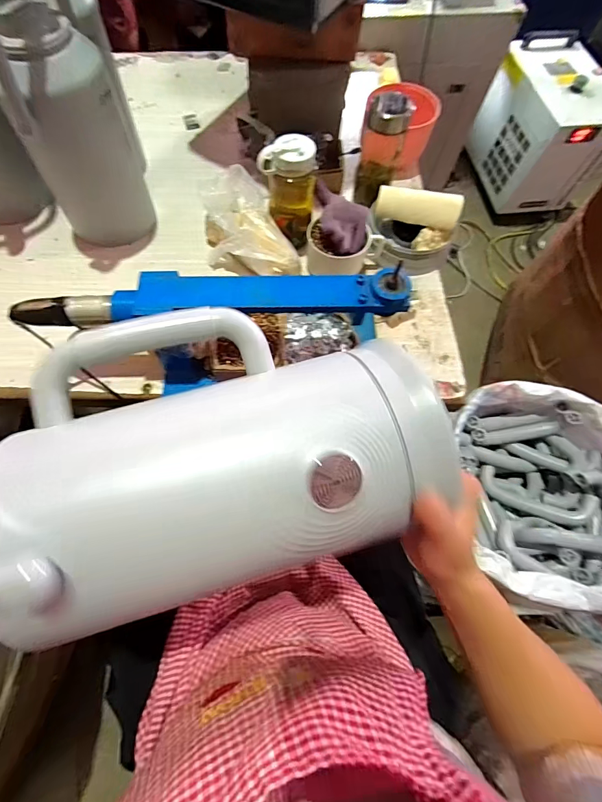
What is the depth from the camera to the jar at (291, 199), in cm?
67.1
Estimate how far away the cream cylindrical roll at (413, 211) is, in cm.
69.5
